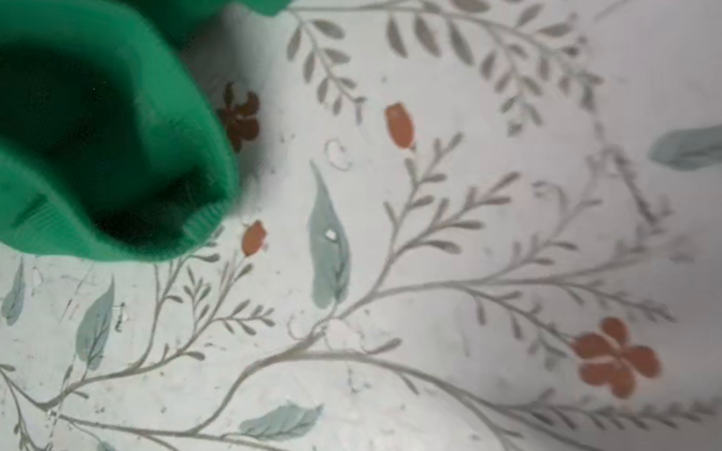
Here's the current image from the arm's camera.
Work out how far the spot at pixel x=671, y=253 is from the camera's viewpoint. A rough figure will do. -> 0.10 m
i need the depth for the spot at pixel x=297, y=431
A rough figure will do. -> 0.15 m
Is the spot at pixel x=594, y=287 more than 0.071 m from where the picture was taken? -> yes
